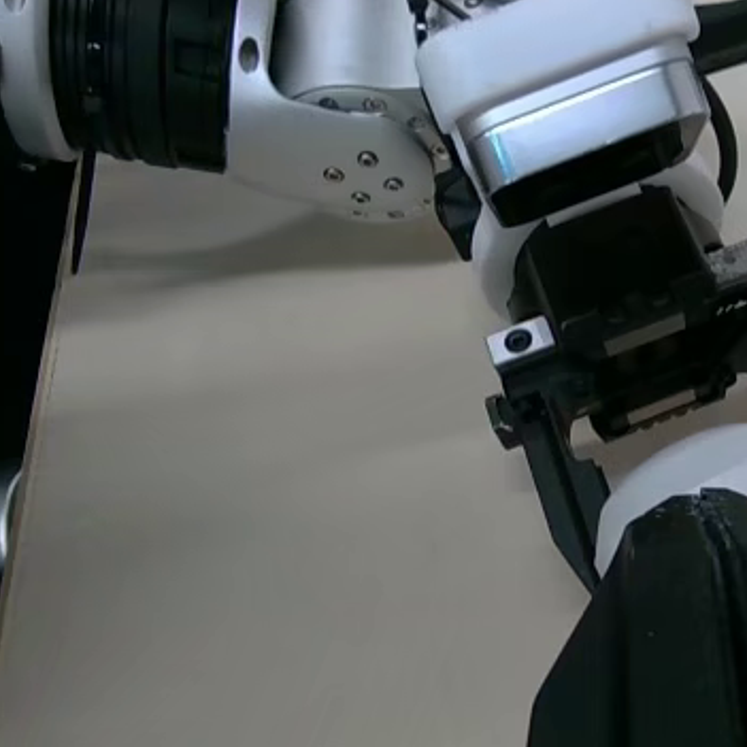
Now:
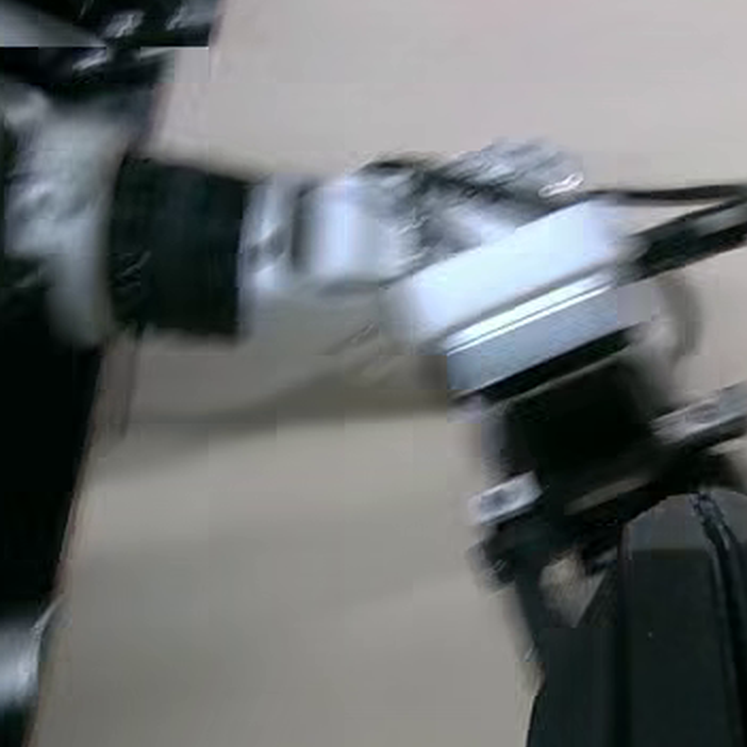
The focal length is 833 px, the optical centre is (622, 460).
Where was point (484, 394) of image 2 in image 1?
[513, 205]
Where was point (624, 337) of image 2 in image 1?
[679, 137]
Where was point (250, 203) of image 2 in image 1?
[230, 2]
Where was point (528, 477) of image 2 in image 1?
[557, 315]
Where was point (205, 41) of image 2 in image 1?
out of view
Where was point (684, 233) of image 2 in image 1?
out of view
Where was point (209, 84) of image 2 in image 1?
out of view
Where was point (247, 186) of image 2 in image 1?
out of view
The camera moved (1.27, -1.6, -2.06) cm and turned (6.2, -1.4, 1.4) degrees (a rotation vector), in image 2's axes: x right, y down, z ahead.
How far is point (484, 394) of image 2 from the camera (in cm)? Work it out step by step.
Match in image 1: (513, 205)
Lens distortion: small
Corrected for the turn = (513, 205) rotated by (-6.2, 1.4, -1.4) degrees = (531, 304)
Shift in y = 304 - 394 = -90 px
Pixels from centre = 304 - 460 = -156 px
Depth = (focal length × move down - pixels from centre × move ahead) / shift = (833 × (-1.6) - (-156) × (-2.06)) / (-90) = (-1332.8 - 321.36) / (-90) = -1654.16 / (-90) = 18.4 cm
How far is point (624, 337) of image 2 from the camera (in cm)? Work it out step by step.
Match in image 1: (679, 137)
Lens distortion: small
Corrected for the turn = (679, 137) rotated by (-6.2, 1.4, -1.4) degrees = (691, 235)
Shift in y = 235 - 337 = -102 px
Pixels from centre = 235 - 460 = -225 px
Depth = (focal length × move down - pixels from centre × move ahead) / shift = (833 × (-1.6) - (-225) × (-2.06)) / (-102) = (-1332.8 - 463.5) / (-102) = -1796.3 / (-102) = 17.6 cm
